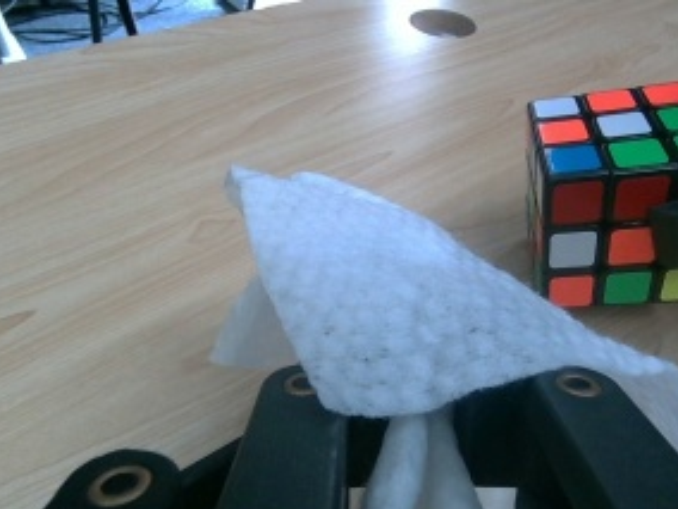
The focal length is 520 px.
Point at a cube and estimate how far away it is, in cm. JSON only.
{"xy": [621, 199], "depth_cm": 15.4}
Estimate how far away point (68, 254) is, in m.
0.21
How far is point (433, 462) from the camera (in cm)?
7.5
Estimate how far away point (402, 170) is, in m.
0.26
